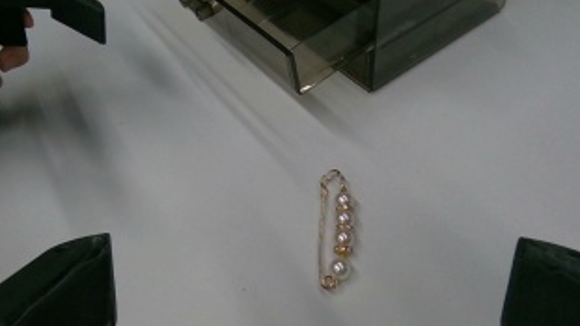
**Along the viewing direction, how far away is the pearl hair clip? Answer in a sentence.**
From where the picture was taken, the pearl hair clip is about 218 mm away.

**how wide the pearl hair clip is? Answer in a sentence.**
To fit around the pearl hair clip, the fingers should spread 19 mm.

